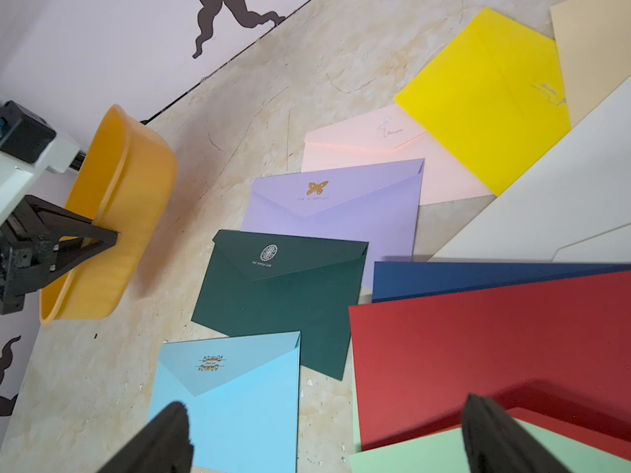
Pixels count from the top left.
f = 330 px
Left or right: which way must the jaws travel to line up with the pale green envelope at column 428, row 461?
Right, that's it.
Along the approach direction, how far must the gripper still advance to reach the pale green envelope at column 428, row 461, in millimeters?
The pale green envelope at column 428, row 461 is 61 mm ahead.
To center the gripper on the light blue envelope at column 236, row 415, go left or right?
left
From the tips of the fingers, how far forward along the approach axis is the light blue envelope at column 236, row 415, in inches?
5.6 in ahead.
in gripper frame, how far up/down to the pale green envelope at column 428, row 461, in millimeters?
Go 125 mm down.
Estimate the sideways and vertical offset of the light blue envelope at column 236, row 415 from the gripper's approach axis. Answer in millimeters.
The gripper should go 90 mm left and 200 mm down.
